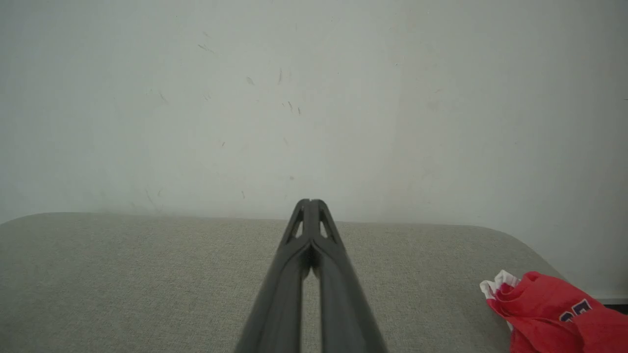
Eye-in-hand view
Q: distance between the garment near <549, 308> and the surface at <84, 182> (millimetres)?
Around 943 millimetres
From where this photo was taken, how far away is the surface at <354, 245> (millimetres)?
Around 387 millimetres
is the surface at <84, 182> nearer to camera compared to the garment near <549, 308>
Return a boolean.
False
Can you tell how far the surface at <312, 39> is from the camera (millimetres)?
Around 448 millimetres
Which is closer to where the photo was taken from, the surface at <563, 49> or the surface at <483, 317>?
The surface at <483, 317>
How far from the camera would you say the surface at <371, 110> is (millimetres)?
Around 490 millimetres
